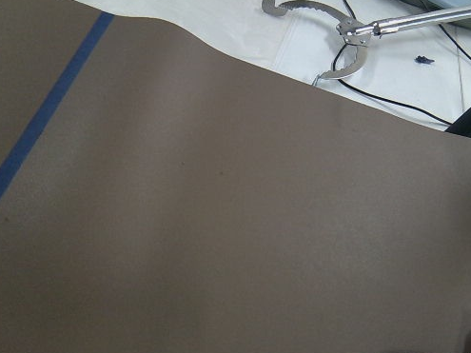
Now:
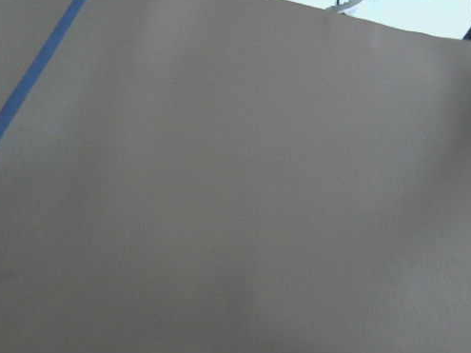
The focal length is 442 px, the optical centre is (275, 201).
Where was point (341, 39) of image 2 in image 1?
[352, 128]
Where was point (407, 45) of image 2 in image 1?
[415, 138]
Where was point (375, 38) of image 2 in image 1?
[384, 128]
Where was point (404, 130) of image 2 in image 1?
[414, 234]
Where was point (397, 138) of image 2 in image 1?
[407, 243]
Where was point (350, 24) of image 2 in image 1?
[361, 111]
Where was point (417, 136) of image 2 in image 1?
[426, 242]
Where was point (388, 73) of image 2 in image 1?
[398, 169]
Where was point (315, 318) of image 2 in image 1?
out of view
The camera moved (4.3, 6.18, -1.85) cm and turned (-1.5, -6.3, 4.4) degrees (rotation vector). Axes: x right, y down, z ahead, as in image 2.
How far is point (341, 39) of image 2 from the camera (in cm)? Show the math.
In image 1: (352, 128)
Lens distortion: small
Corrected for the turn = (352, 128) rotated by (1.5, 6.3, -4.4) degrees = (397, 106)
Parallax in y = 106 − 39 = 67 px
Pixels from centre = 106 − 201 = -95 px
Depth = (focal length × move down − pixels from centre × move ahead) / parallax = (442 × 6.18 − (-95) × (-1.85)) / 67 = (2731.56 − 175.75) / 67 = 2555.81 / 67 = 38.1 cm
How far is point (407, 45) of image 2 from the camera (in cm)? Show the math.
In image 1: (415, 138)
Lens distortion: small
Corrected for the turn = (415, 138) rotated by (1.5, 6.3, -4.4) degrees = (465, 110)
Parallax in y = 110 − 45 = 65 px
Pixels from centre = 110 − 201 = -91 px
Depth = (focal length × move down − pixels from centre × move ahead) / parallax = (442 × 6.18 − (-91) × (-1.85)) / 65 = (2731.56 − 168.35) / 65 = 2563.21 / 65 = 39.4 cm
